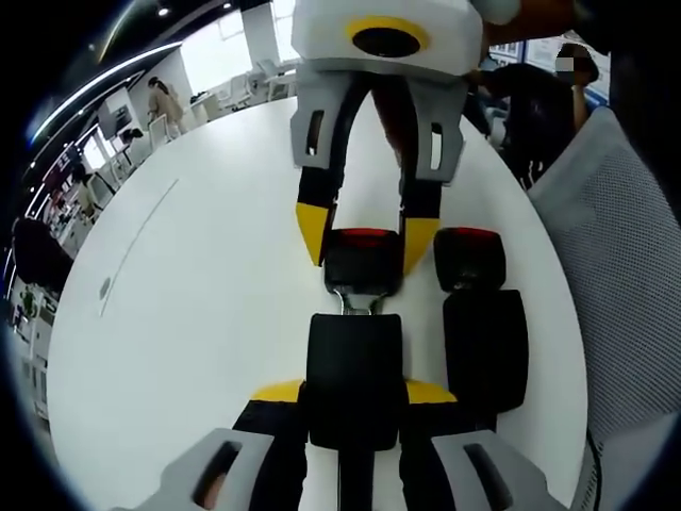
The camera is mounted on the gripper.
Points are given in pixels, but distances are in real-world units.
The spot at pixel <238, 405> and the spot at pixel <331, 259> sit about 124mm from each other.
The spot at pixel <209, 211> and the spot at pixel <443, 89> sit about 272mm from each other.
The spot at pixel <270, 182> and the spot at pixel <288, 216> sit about 75mm from each other.
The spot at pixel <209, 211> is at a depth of 234mm.
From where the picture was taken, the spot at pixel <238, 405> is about 124mm away.
